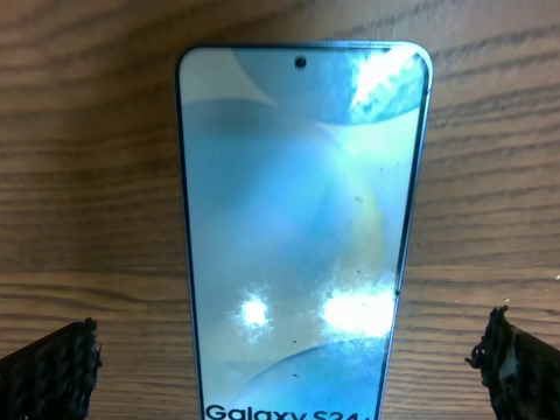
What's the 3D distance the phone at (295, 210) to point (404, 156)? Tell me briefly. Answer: My estimate is 1.5 inches.
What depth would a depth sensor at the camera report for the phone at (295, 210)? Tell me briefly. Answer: About 4.8 inches.
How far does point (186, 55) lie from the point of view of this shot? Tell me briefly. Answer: It's roughly 4.3 inches from the lens.
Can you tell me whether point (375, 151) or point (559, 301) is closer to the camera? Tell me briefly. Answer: Point (375, 151) is the nearer one.
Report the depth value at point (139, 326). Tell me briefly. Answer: It's roughly 6.0 inches from the lens.
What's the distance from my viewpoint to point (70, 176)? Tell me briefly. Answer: The depth is 5.2 inches.
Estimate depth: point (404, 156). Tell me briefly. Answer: Around 4.5 inches.
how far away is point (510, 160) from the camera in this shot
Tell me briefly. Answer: I'd estimate 4.9 inches.
